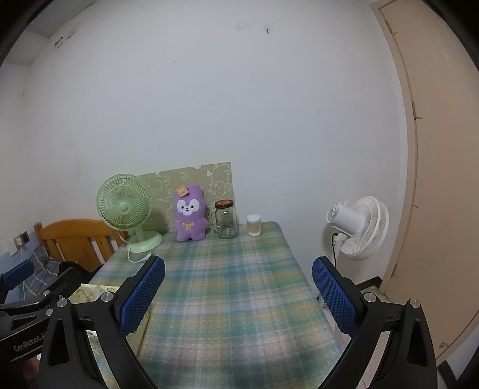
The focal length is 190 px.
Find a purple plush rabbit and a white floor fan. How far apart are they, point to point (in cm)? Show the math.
Purple plush rabbit: at (190, 223), depth ≈ 69.6 cm
White floor fan: at (361, 224), depth ≈ 63.1 cm
Difference in the image plane ≈ 69.0 cm
Depth difference = 69.6 - 63.1 = 6.5 cm
Straight-line distance = √(difference in the image plane² + depth difference²) = √(69.0² + 6.5²) = 69.3 cm
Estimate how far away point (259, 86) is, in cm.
63.8
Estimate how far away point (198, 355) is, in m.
0.262
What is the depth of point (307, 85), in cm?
63.7
